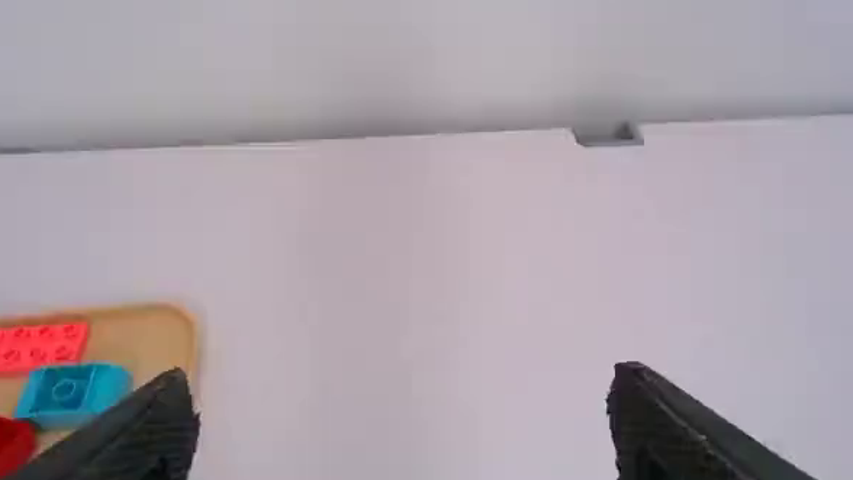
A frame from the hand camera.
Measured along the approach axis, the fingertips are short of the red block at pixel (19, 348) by 0.22 m.
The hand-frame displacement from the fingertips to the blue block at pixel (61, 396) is 0.20 m left, 0.19 m down and 0.18 m forward.
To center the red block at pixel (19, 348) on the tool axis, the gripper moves 0.25 m left and 0.18 m down.
